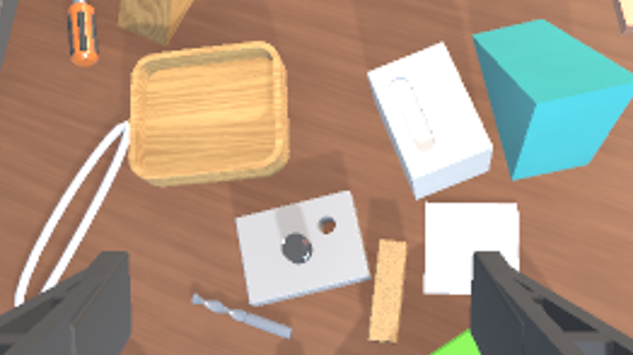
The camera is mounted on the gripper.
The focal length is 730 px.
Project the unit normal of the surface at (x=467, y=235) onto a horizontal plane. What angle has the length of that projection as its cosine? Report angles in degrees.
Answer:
about 90°
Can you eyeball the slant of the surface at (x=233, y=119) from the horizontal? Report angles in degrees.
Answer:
about 0°
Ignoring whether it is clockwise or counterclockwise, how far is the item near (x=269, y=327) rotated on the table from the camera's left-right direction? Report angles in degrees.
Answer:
about 20°
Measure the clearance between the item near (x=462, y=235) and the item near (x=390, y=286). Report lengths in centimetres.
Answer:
about 1 centimeter
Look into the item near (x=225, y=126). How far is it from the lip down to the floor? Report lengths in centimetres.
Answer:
about 2 centimeters
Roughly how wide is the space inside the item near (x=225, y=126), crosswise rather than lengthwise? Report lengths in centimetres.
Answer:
about 8 centimeters
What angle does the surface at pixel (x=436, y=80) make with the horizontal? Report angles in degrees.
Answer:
about 0°
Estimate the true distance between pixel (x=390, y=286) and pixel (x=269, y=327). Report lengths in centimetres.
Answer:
about 8 centimeters
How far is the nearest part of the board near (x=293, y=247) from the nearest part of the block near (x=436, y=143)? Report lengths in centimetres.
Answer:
about 4 centimeters
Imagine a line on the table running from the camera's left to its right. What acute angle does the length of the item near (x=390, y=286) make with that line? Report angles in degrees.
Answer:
about 82°
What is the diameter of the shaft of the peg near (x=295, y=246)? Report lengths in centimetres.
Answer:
about 2 centimeters
